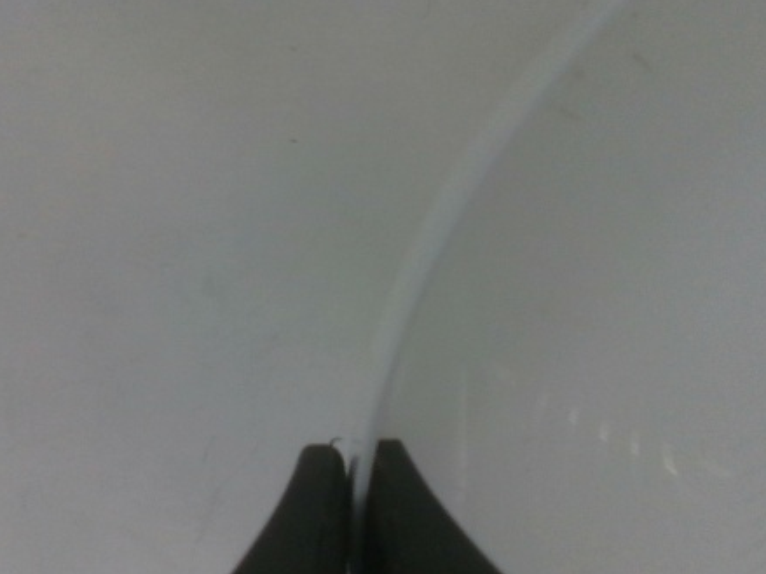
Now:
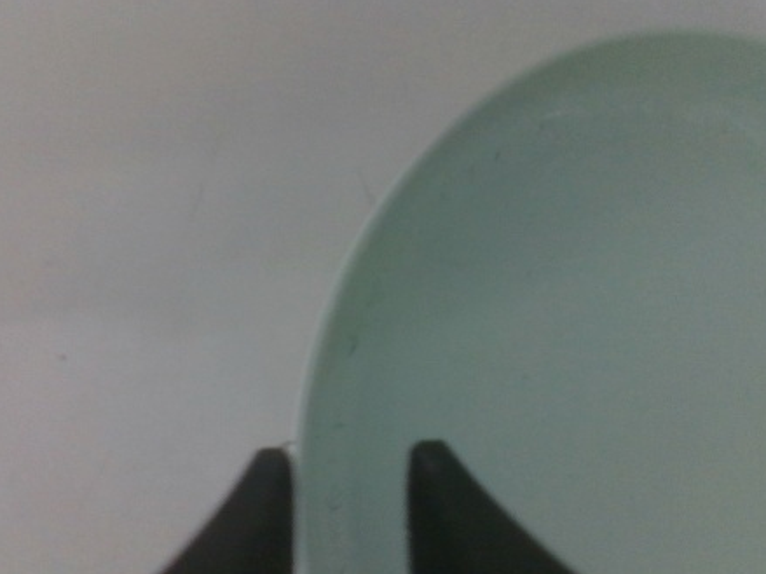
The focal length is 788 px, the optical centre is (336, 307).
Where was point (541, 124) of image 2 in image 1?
out of view
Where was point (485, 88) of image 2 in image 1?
out of view
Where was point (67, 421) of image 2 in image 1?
[304, 186]
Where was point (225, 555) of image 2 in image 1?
on the gripper
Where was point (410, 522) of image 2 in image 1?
on the gripper
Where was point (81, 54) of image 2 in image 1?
out of view
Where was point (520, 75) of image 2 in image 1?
out of view
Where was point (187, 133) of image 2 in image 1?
out of view
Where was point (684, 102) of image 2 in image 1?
out of view
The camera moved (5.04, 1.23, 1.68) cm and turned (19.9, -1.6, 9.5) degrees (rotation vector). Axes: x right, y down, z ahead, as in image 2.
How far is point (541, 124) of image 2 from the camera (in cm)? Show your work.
Same point in image 1: out of view, so can't triangulate
Estimated depth ≈ 18.2 cm
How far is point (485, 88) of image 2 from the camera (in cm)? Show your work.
Same point in image 1: out of view, so can't triangulate
Estimated depth ≈ 17.9 cm
